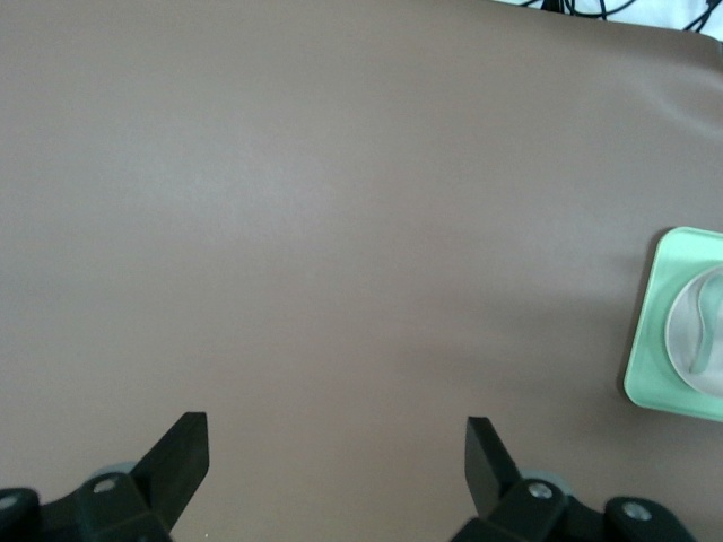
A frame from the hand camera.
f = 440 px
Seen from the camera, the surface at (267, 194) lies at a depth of 0.627 metres.
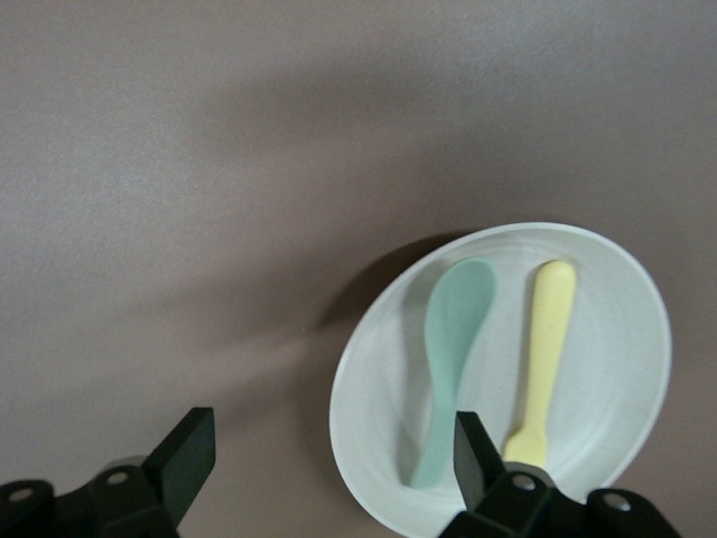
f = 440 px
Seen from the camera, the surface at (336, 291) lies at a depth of 0.227 metres.
